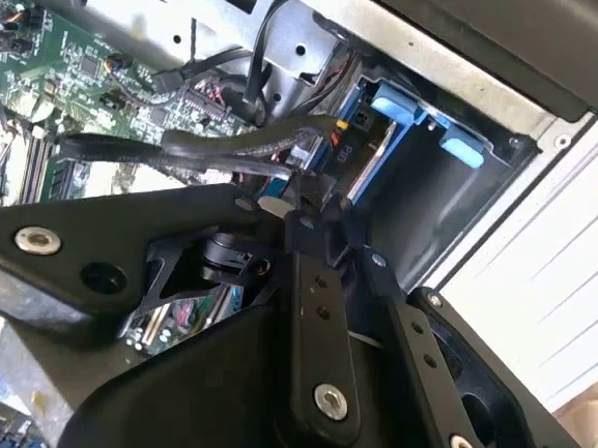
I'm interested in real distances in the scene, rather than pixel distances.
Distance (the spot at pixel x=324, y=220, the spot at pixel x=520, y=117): 7.4 cm.
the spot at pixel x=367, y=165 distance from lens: 16.9 cm.
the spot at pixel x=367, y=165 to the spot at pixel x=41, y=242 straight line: 12.6 cm.
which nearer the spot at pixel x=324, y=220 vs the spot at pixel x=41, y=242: The spot at pixel x=41, y=242.
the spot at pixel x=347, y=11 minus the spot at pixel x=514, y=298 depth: -24.0 cm.
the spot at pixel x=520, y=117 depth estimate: 13.4 cm.
